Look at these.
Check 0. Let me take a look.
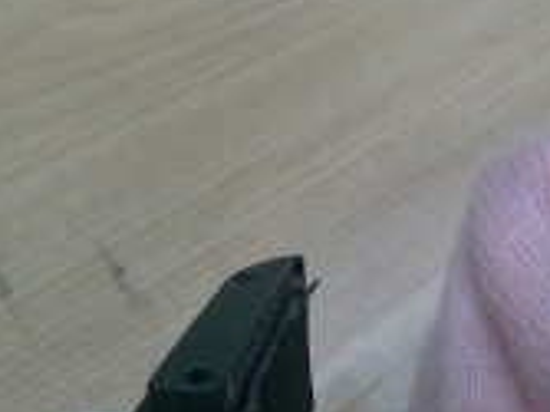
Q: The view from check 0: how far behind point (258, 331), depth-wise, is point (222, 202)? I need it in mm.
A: 76 mm
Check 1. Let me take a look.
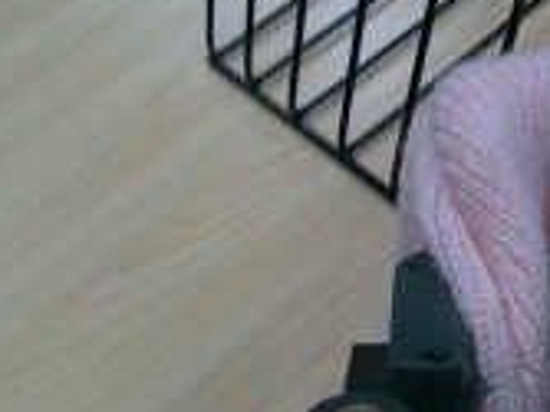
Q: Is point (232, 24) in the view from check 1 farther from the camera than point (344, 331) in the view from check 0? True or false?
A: True
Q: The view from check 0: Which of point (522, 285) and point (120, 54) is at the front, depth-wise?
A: Point (522, 285)
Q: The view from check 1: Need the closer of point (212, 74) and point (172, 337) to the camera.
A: Point (172, 337)
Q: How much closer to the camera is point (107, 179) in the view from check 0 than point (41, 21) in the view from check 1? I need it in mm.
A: 239 mm
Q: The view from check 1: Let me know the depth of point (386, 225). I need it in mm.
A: 261 mm
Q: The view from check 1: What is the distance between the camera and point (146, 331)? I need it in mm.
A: 265 mm
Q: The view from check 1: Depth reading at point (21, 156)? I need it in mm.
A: 344 mm
